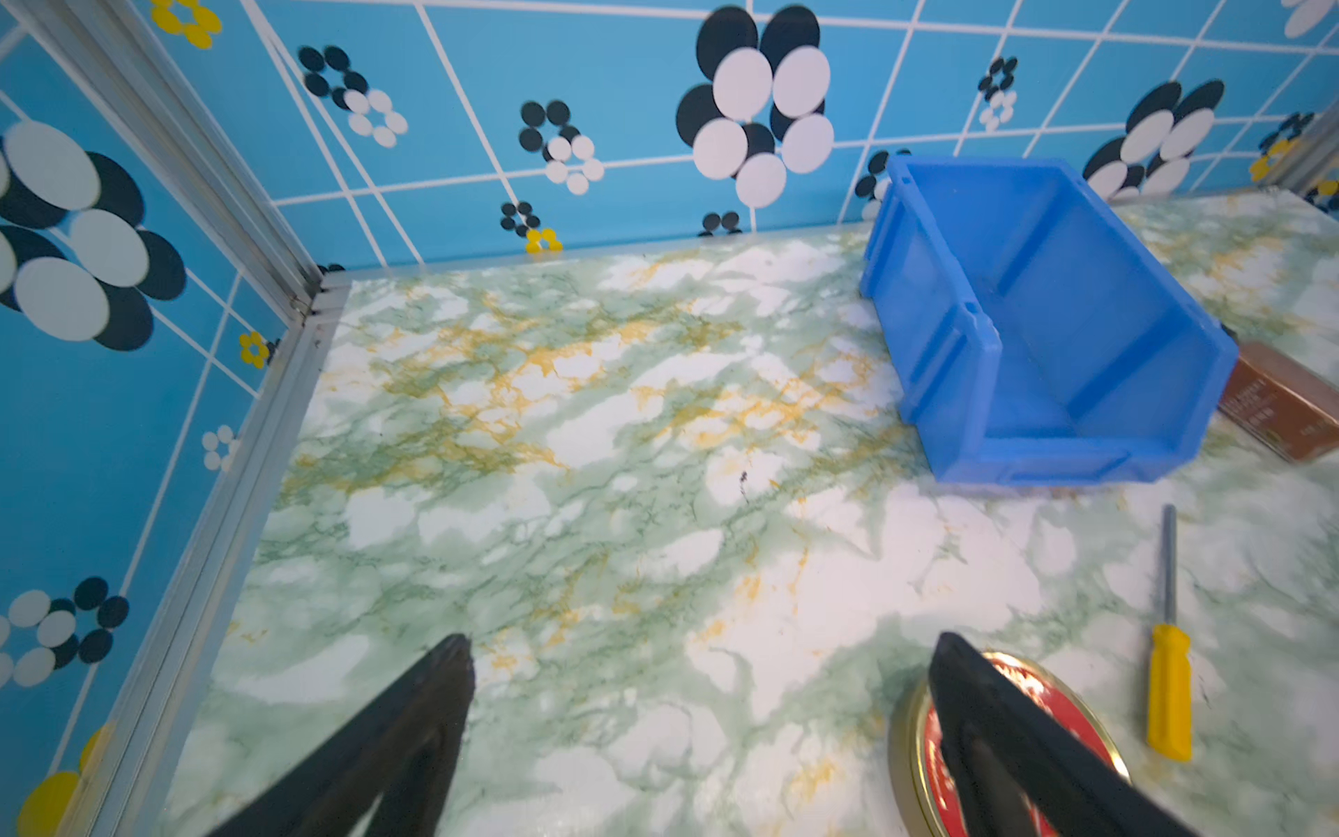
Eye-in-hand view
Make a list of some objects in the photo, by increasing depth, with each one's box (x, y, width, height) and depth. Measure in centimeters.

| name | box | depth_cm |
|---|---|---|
| round metal tin | [888, 651, 241, 186] | 21.2 |
| yellow screwdriver | [1147, 504, 45, 258] | 25.3 |
| blue plastic bin | [861, 158, 376, 327] | 41.9 |

